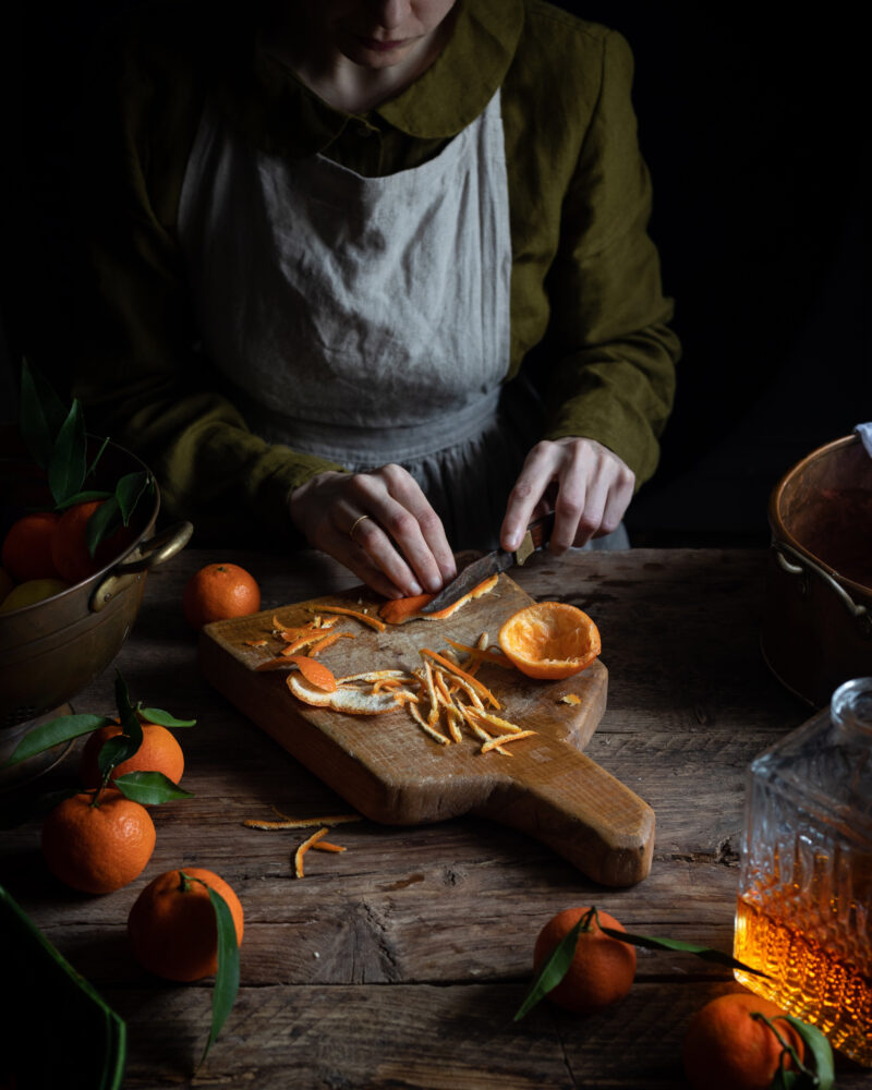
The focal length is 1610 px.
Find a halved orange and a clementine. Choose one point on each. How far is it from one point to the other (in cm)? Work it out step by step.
Halved orange: at (550, 640), depth ≈ 113.0 cm
Clementine: at (180, 923), depth ≈ 87.9 cm
Difference in the image plane ≈ 26.0 cm
Depth difference = 113.0 - 87.9 = 25.1 cm
Straight-line distance = √(difference in the image plane² + depth difference²) = √(26.0² + 25.1²) = 36.1 cm
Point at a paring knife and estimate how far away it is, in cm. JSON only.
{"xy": [493, 565], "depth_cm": 119.9}
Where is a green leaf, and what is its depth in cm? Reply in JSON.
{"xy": [223, 968], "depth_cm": 85.2}
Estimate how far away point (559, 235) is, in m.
1.445
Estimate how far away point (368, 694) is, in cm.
107.1
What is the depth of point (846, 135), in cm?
164.4
